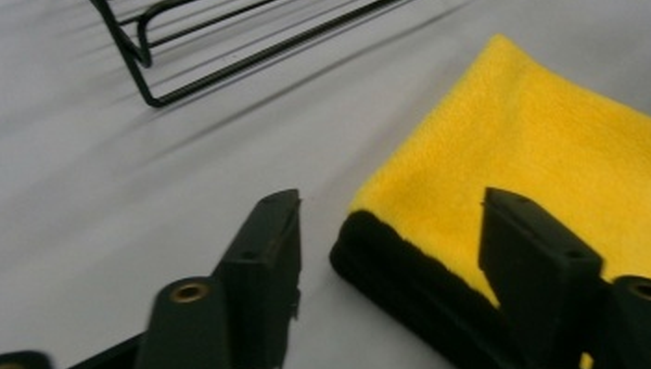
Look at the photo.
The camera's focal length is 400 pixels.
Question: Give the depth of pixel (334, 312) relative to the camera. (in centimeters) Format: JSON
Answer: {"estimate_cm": 14.6}

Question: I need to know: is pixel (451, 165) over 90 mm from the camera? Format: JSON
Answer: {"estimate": true}

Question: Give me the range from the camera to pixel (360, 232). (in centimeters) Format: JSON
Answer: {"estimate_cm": 14.5}

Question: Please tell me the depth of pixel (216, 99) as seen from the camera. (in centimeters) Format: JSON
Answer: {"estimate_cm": 19.6}

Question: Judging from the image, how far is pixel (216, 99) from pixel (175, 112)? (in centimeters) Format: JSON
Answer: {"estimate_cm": 2.0}

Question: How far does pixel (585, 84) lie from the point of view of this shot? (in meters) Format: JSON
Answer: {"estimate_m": 0.223}

